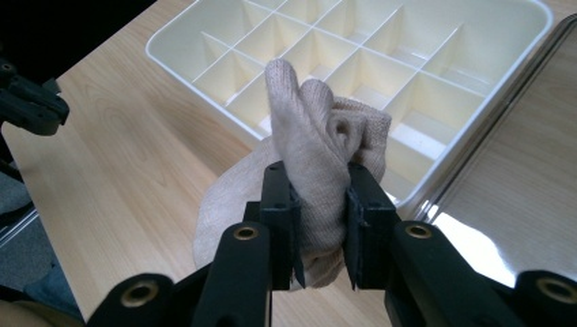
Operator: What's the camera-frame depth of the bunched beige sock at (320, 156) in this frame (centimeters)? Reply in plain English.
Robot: The camera sees the bunched beige sock at (320, 156) at a depth of 8 cm.
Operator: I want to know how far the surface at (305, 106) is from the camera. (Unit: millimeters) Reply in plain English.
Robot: From where the picture was taken, the surface at (305, 106) is about 84 mm away.
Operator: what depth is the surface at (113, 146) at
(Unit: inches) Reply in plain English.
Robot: The surface at (113, 146) is at a depth of 14 in.
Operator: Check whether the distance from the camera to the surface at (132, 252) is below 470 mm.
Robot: Yes
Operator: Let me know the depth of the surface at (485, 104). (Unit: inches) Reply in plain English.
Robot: The depth of the surface at (485, 104) is 7 in.
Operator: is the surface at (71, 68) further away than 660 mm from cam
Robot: No
